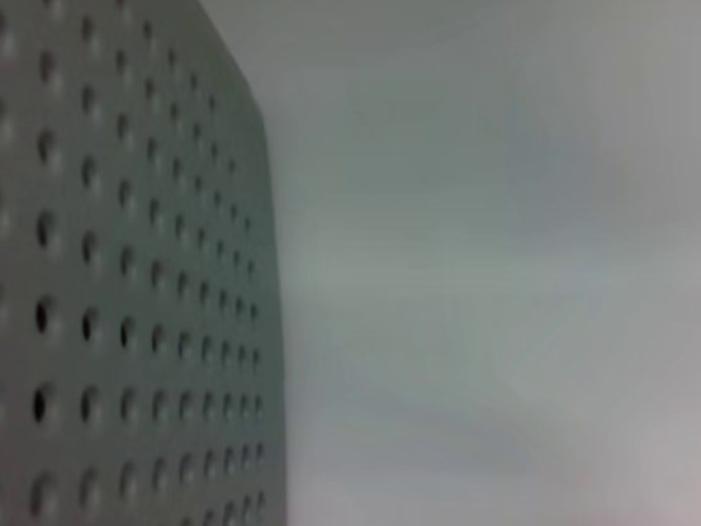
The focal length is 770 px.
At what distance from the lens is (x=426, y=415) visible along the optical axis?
19.4 centimetres

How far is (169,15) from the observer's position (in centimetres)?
13.8

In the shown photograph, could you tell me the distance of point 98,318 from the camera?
0.101 metres

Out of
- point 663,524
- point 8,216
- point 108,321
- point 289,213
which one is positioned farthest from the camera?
point 289,213

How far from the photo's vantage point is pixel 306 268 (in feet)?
0.673

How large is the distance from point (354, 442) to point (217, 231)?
7.4cm

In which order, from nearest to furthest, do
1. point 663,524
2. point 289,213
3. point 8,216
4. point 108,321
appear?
1. point 8,216
2. point 108,321
3. point 663,524
4. point 289,213

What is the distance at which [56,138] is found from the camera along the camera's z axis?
9.5cm

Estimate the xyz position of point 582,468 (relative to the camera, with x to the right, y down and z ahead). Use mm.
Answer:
(56, 49, 186)

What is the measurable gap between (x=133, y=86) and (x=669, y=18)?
0.477 ft

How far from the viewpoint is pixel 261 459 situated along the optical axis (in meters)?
0.166

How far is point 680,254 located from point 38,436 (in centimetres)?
15.8

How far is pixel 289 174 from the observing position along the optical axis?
8.29 inches

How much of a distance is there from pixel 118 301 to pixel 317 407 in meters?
0.100

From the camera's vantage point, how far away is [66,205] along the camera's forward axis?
95 mm

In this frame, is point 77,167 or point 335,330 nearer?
point 77,167

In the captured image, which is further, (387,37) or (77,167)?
(387,37)

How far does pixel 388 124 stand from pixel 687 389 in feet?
0.328

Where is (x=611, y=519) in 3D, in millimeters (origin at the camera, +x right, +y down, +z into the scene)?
(62, 61, 183)

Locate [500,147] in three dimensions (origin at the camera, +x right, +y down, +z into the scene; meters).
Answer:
(0.039, -0.030, 0.203)

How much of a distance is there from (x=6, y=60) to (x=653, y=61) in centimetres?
16.5

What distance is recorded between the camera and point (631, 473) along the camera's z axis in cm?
18.4

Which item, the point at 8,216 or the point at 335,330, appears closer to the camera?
the point at 8,216
